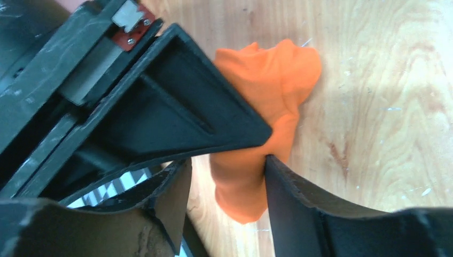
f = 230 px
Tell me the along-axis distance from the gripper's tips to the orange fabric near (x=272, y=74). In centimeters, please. 1.8 cm
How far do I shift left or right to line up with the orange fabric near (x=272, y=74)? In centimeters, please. 2.3 cm right
